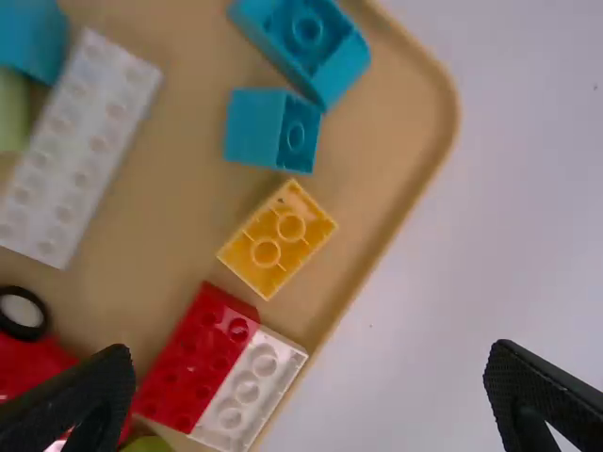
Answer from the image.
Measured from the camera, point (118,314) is 0.18 meters away.
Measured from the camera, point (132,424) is 0.19 meters away.
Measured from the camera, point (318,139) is 0.18 meters away.
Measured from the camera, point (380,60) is 0.18 meters away.
